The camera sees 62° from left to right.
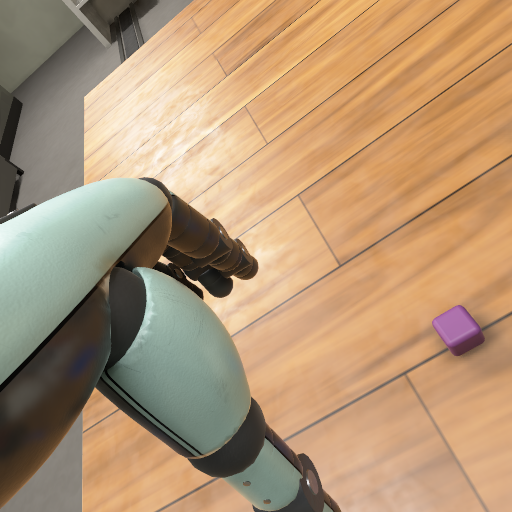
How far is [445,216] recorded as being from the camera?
441 mm

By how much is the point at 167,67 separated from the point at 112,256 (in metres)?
1.099

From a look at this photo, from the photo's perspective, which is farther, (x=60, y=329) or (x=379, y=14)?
(x=379, y=14)

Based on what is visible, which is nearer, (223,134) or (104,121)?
(223,134)

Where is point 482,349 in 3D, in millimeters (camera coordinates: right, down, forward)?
(191, 79, 360)

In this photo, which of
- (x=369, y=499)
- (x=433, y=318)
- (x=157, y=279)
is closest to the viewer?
(x=157, y=279)

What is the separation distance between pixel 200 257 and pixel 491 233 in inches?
13.36

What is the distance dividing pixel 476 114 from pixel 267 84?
0.391 m

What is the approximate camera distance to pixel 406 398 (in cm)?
37.2

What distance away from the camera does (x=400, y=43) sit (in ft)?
2.041

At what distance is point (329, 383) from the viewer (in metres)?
0.417

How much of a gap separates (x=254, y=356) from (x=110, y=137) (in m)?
0.768

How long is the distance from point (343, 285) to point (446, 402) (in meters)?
0.156

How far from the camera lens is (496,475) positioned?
312 mm

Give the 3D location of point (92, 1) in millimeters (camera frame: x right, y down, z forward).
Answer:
(-1708, -2659, 4463)

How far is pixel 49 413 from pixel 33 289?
19mm

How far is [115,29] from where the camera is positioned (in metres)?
4.441

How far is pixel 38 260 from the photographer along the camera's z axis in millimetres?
73

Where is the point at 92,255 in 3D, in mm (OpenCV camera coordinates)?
(-32, 0, 83)

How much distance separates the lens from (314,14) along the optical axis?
2.629 ft

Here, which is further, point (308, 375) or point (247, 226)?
point (247, 226)

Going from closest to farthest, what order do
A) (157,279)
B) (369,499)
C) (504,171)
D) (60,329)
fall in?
(60,329)
(157,279)
(369,499)
(504,171)

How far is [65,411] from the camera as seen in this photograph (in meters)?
0.067
